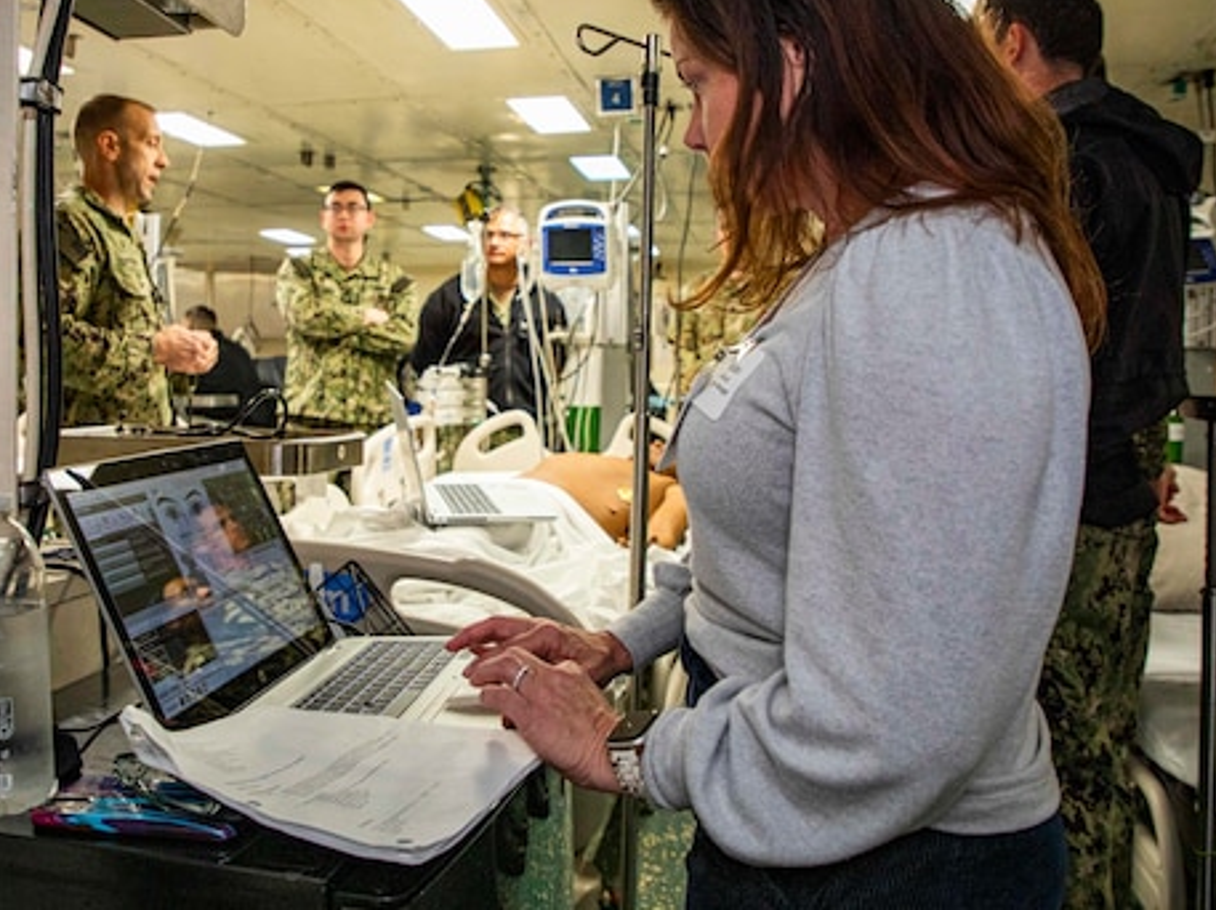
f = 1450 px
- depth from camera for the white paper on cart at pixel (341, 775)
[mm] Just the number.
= 1055
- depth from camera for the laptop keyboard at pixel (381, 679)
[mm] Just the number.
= 1305
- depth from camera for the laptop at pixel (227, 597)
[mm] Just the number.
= 1278
